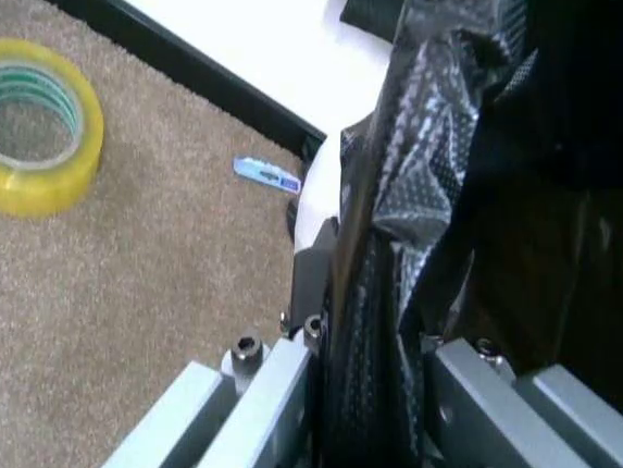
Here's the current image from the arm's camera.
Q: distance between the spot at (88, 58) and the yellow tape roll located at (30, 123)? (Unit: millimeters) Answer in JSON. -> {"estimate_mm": 92}
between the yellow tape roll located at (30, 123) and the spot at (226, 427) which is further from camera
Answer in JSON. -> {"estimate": "yellow tape roll located at (30, 123)"}
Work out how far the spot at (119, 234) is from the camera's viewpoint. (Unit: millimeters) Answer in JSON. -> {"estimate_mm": 383}
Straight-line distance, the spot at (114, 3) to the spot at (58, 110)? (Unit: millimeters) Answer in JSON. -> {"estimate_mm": 113}
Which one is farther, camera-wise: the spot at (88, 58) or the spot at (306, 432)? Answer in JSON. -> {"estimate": "spot at (88, 58)"}
